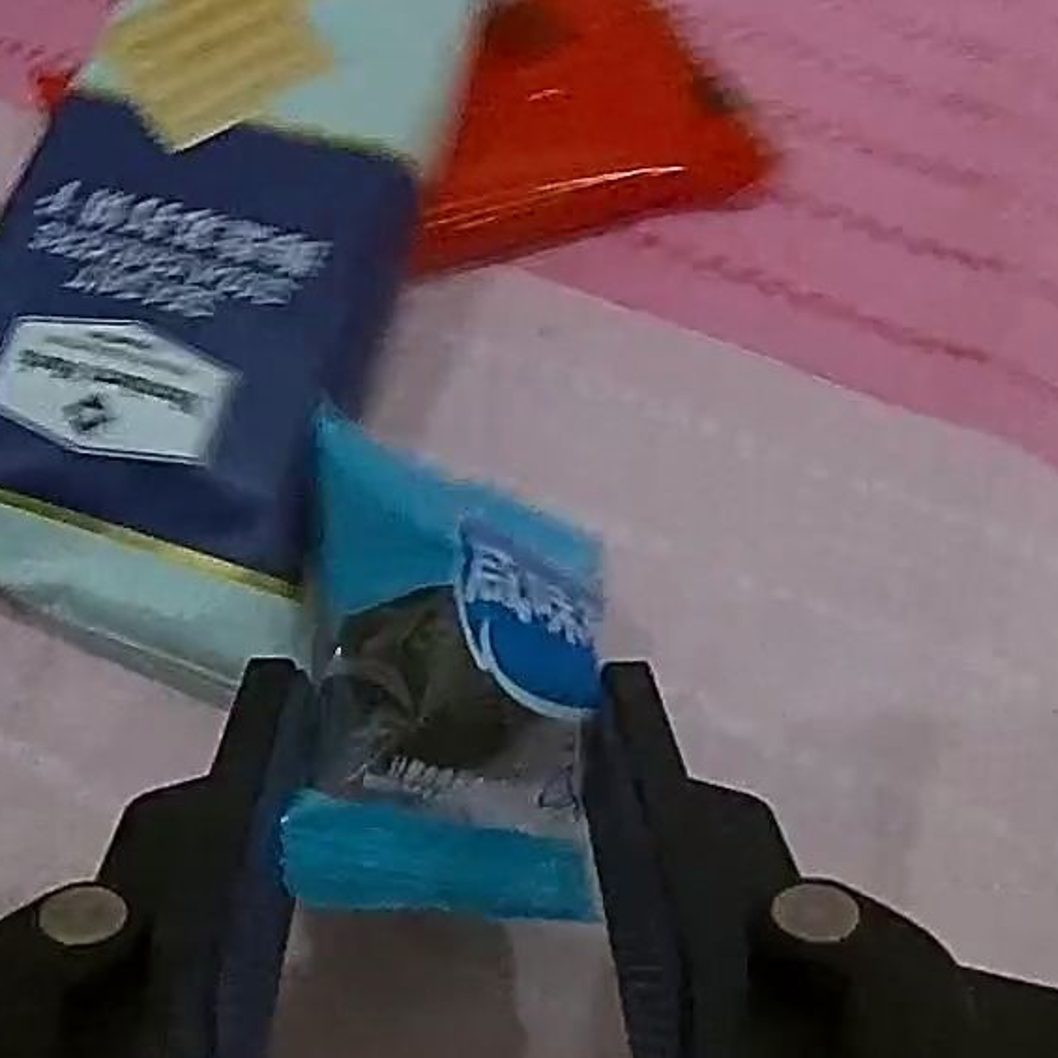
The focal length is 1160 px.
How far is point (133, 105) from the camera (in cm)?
15.7
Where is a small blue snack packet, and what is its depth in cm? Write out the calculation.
Position in the image: (457, 603)
Edges: (317, 659), (598, 676)
Span in the image = √((598 − 317)² + (676 − 659)²) = 282 px
Real span ≈ 2.8 cm
Distance = focal length × real span ÷ span in the image = 1160 × 2.8 ÷ 282 = 11.5 cm
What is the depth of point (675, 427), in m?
0.16
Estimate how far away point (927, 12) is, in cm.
21.8
